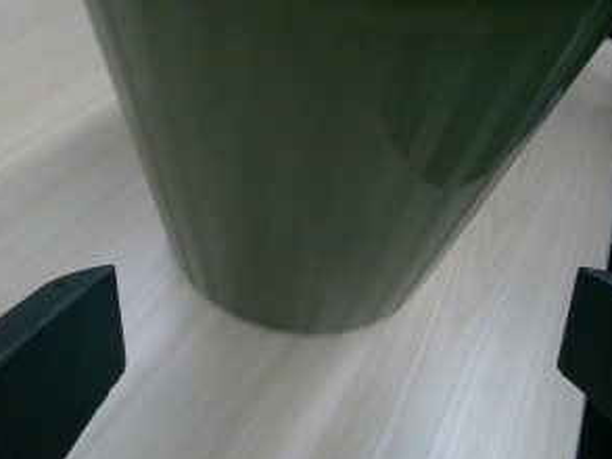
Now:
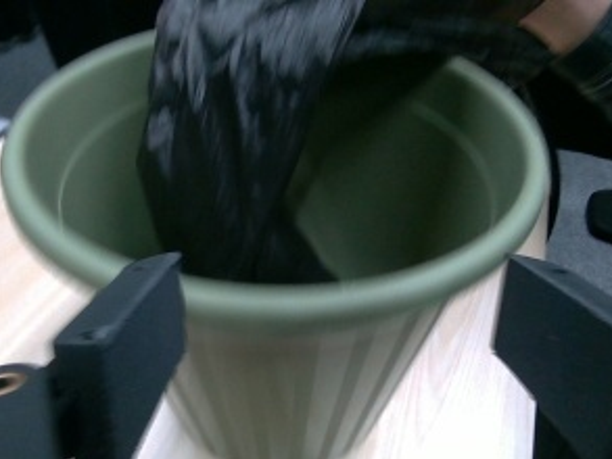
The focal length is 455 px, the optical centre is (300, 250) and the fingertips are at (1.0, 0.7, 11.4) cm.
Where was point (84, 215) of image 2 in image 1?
out of view
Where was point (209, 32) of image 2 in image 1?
out of view
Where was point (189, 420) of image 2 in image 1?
[178, 251]
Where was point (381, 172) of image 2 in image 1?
out of view
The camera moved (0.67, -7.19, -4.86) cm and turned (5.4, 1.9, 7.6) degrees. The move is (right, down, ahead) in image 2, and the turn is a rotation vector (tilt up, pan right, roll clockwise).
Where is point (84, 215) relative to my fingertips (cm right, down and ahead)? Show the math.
In image 1: out of view, so can't triangulate
Estimated depth: about 22.1 cm
Right of the camera = (x - centre x) * depth / focal length = (84 - 300) * 22.1 / 455 = -10.5 cm
Down from the camera = (y - centre y) * depth / focal length = (215 - 250) * 22.1 / 455 = -1.7 cm
Offset = (right, down, depth) - fingertips = (-10.5, -1.7, 22.1) - (1.0, 0.7, 11.4) = (-11.5, -2.4, 10.7) cm
Between the fingers? no
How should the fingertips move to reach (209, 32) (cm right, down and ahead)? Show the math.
In image 1: out of view, so can't triangulate
Estimated depth: about 19.1 cm
Right of the camera: about -3.8 cm
Down from the camera: about -9.3 cm
Offset = (right, down, depth) - fingertips = (-3.8, -9.3, 19.1) - (1.0, 0.7, 11.4) = (-4.8, -10.0, 7.7) cm
Between the fingers? no
